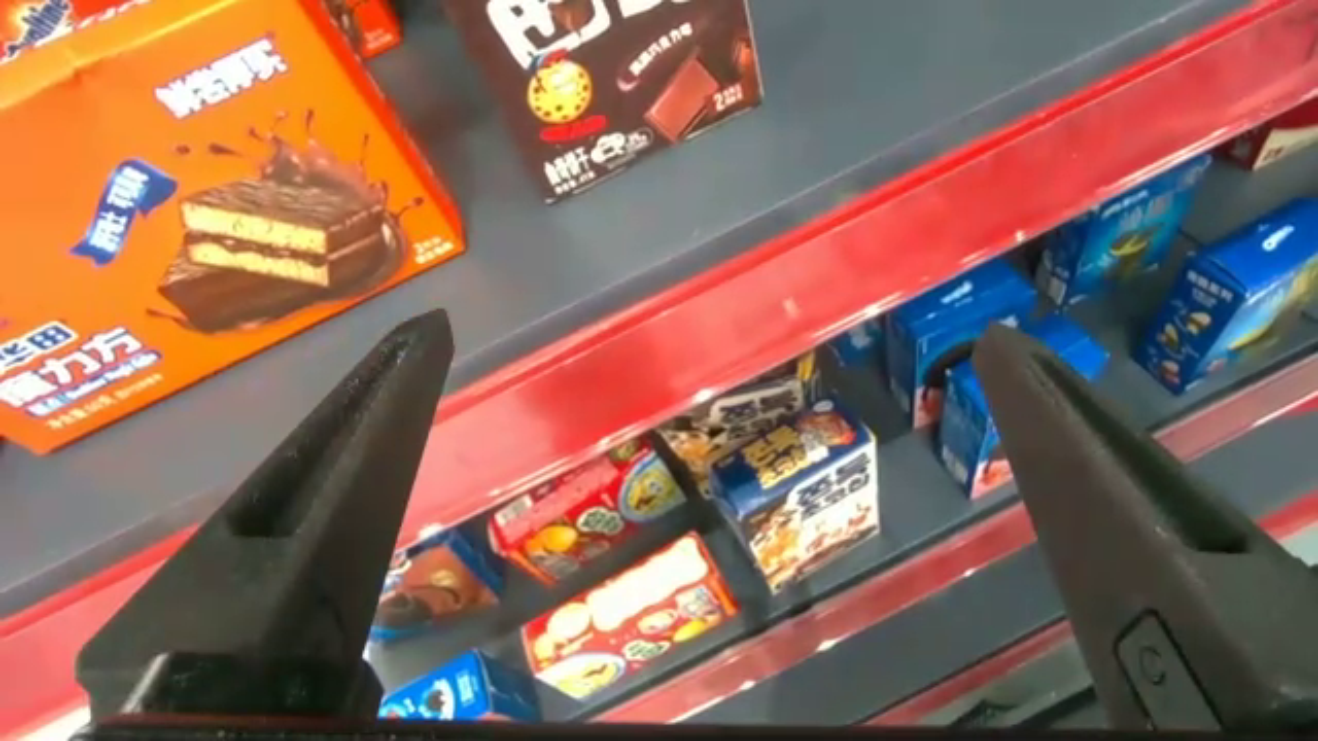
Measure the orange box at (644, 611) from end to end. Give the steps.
Actual size: about 14.9 cm
Edge pixels: (536, 673), (717, 571)
Apparent size = sqrt((717 - 536)^2 + (673 - 571)^2) = 208 px
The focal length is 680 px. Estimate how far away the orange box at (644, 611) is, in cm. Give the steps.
Distance from the camera = focal length * actual size / apparent size = 680 * 14.9 / 208 = 48.7 cm
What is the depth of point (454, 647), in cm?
57.4
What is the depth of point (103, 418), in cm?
23.8
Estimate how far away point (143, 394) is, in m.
0.24
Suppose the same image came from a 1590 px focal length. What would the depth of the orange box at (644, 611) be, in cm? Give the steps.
Distance from the camera = focal length * actual size / apparent size = 1590 * 14.9 / 208 = 113.9 cm
